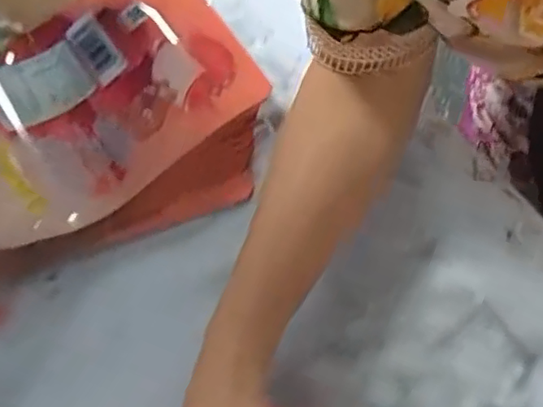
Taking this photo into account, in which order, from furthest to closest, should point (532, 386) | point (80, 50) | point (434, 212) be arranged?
point (80, 50)
point (434, 212)
point (532, 386)

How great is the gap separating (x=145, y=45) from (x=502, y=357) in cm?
34.0

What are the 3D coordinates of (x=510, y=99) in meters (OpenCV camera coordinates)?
(0.202, -0.088, 0.469)

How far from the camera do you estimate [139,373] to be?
0.43 metres

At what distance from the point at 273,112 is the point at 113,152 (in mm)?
118

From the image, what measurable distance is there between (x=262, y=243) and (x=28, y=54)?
0.24m

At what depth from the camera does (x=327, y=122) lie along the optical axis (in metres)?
0.37

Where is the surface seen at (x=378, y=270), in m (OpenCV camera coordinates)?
(0.078, 0.049, 0.416)

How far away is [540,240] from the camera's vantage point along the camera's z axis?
39.9 cm

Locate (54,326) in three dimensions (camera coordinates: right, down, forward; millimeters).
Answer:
(-145, 86, 433)

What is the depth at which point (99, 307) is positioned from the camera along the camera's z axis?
43.7 cm

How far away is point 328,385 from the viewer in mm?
398

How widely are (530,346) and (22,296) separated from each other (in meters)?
0.36

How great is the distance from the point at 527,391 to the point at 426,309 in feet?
0.29

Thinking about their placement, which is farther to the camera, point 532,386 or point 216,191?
point 216,191

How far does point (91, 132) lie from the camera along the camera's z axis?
1.484 ft

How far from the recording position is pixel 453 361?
0.39 meters

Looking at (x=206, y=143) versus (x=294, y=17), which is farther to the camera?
(x=294, y=17)

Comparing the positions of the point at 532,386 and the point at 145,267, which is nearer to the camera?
the point at 532,386

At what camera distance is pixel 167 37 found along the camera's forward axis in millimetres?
443

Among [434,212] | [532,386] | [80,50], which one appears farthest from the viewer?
[80,50]

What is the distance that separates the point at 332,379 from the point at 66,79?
29.1cm

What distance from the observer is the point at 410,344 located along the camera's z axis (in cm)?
39.9
